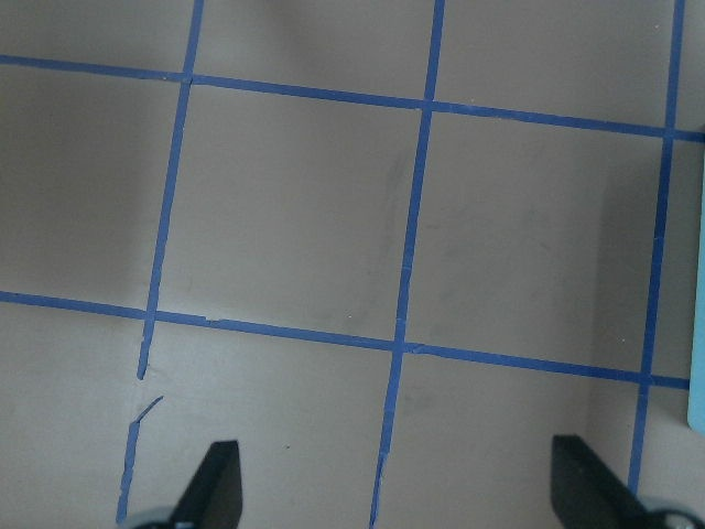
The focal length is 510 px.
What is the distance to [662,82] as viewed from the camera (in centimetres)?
49.7

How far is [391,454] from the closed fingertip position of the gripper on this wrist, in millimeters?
354

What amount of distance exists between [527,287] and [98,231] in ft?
1.398

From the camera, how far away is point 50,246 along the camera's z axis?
20.00 inches

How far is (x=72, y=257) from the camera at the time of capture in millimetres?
507

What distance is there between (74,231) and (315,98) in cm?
27.5

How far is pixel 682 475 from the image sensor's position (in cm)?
48.0

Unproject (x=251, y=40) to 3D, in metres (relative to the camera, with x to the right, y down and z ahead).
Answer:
(-0.108, -0.222, 0.511)

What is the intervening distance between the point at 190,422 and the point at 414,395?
221 millimetres

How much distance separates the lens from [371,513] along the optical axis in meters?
0.488

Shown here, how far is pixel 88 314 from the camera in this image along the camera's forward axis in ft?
1.654

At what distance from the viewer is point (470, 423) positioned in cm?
48.9

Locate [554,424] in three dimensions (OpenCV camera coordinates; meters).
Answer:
(0.187, 0.157, 0.486)

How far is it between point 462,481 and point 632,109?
397 mm

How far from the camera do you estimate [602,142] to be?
0.497m

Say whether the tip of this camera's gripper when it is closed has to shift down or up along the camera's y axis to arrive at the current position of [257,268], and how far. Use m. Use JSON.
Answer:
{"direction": "up", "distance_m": 0.053}

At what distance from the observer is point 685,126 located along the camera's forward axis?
0.494 m

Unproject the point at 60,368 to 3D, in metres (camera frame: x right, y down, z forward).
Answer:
(-0.296, 0.107, 0.503)

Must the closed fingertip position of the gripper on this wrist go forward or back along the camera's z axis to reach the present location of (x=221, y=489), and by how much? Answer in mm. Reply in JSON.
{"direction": "back", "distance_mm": 34}

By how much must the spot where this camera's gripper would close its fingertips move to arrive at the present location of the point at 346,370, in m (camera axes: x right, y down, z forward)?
(-0.023, 0.047, 0.335)

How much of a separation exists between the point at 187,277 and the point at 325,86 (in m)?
0.233

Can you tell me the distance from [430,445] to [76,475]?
1.141 feet
